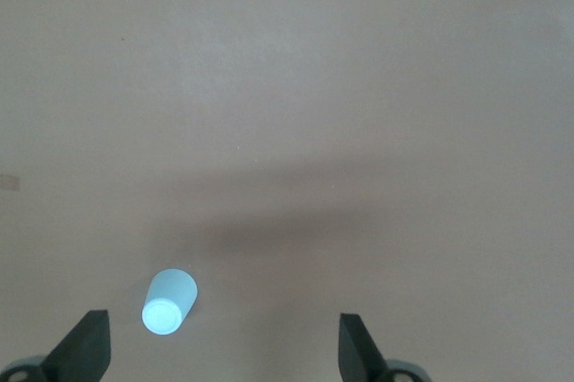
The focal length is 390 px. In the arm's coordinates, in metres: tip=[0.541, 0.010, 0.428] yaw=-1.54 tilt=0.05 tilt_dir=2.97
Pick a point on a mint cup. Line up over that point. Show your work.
Mint cup: at (171, 295)
Going straight down, the gripper lands at: (246, 170)
Gap right in the image ≈ -0.108 m
Gap up in the image ≈ -0.170 m
Image right, in the arm's axes = (cos(yaw), sin(yaw)) = (cos(-1.54), sin(-1.54)) = (0.031, -1.000)
Image up, in the arm's axes = (-sin(yaw), cos(yaw)) = (1.000, 0.031)
Move = gap right · image right + gap up · image up = -0.108 · (0.031, -1.000) + (-0.170) · (1.000, 0.031) = (-0.173, 0.103) m
Target = tip + move = (0.541, 0.010) + (-0.173, 0.103) = (0.368, 0.113) m
Length of the move = √((-0.173)² + 0.103²) = 0.201 m
Lined up to begin with (within 0.02 m)? 0.201 ≥ 0.02, so no
